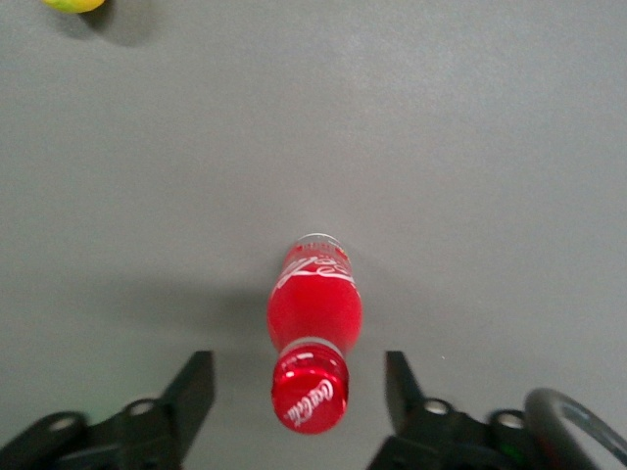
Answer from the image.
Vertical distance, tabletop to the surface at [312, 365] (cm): 18
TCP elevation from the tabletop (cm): 16
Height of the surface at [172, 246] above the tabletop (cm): 0
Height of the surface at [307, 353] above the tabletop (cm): 18
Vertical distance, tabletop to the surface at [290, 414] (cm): 19
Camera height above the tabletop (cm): 30
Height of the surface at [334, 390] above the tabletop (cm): 19
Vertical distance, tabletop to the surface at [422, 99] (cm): 0
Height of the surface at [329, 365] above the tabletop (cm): 18
